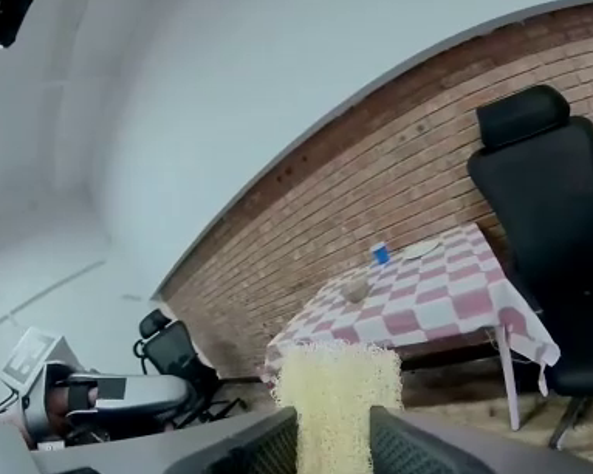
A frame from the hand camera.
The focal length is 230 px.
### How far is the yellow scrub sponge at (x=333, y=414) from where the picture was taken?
roughly 0.092 metres

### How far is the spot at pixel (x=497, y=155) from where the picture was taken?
roughly 0.636 metres

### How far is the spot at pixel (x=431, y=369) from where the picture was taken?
roughly 1.102 metres

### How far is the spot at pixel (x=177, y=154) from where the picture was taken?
roughly 1.566 metres

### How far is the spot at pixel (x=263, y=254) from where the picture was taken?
roughly 1.600 metres

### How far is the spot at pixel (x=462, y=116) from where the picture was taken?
roughly 0.803 metres

